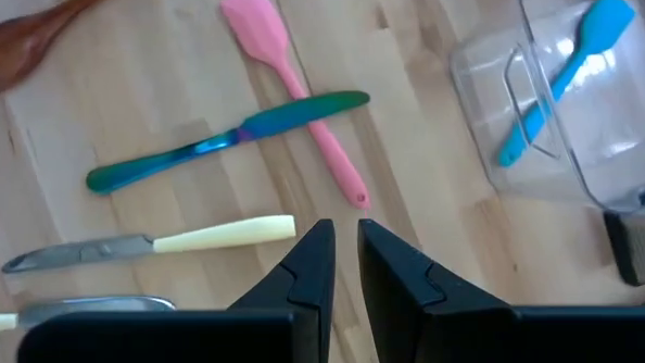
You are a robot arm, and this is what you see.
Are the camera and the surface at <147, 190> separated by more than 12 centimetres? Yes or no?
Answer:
Yes
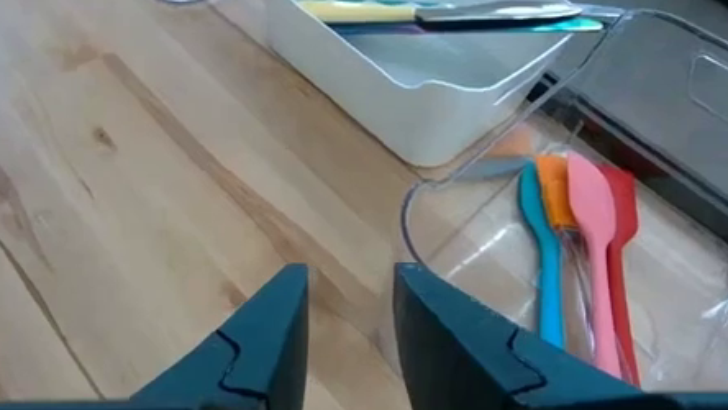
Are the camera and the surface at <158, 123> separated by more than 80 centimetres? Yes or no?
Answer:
No
